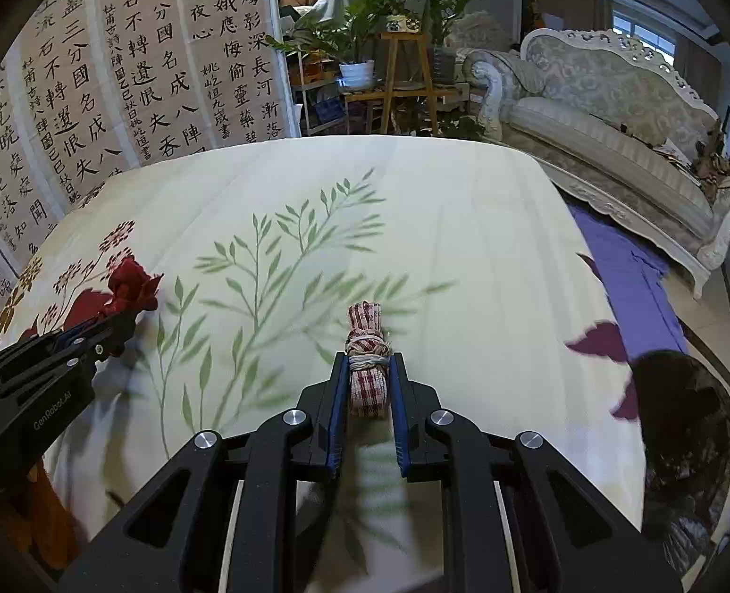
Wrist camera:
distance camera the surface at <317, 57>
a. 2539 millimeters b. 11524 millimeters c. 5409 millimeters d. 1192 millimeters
d
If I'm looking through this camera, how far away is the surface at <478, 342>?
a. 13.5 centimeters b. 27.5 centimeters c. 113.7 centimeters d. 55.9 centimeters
a
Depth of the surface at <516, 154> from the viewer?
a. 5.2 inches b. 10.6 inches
b
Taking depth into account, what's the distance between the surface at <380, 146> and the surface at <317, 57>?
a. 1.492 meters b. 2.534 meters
a
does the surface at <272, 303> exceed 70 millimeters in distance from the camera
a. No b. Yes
b
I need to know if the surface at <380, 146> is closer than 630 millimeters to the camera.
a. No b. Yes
b
